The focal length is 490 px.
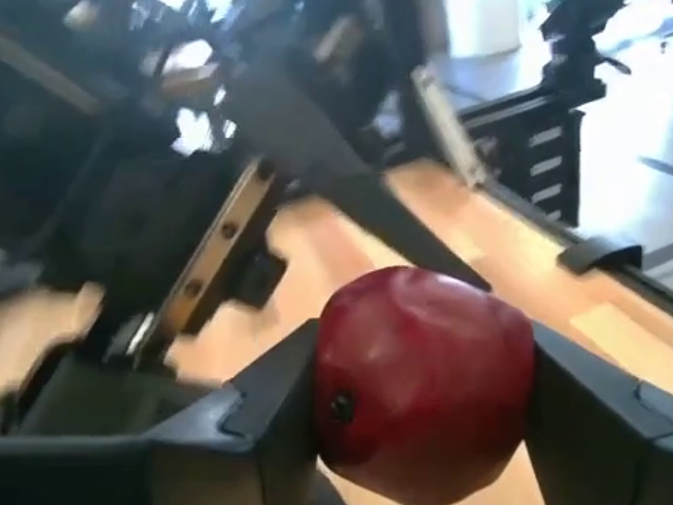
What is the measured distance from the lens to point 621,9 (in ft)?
1.858

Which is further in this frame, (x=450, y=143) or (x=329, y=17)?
(x=450, y=143)

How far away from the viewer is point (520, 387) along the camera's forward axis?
3.15 inches

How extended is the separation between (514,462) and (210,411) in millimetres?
214

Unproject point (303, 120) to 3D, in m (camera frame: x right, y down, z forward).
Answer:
(-0.008, -0.032, 0.120)

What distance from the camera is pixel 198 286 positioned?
0.150 meters

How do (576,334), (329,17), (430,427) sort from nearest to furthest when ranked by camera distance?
(430,427) < (329,17) < (576,334)

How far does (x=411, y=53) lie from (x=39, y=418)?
1.694ft

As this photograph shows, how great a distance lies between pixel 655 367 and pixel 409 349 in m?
0.256

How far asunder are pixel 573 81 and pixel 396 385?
0.669m

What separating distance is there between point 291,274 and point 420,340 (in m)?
0.358

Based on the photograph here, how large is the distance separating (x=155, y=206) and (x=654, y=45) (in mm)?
4343

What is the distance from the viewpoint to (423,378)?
0.072 m

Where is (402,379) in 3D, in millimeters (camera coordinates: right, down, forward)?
(10, 19, 72)

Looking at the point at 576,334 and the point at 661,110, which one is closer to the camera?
the point at 576,334

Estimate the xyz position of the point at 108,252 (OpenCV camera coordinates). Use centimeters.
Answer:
(-6.3, 0.0, 14.1)

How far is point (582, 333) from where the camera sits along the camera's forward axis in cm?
29.3

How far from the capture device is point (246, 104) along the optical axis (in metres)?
0.121

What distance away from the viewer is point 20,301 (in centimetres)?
49.9

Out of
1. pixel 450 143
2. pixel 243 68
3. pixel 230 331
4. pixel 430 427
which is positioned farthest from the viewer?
pixel 450 143

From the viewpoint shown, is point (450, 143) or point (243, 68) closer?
point (243, 68)

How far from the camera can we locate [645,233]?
5.729ft

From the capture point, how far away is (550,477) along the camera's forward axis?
80 mm
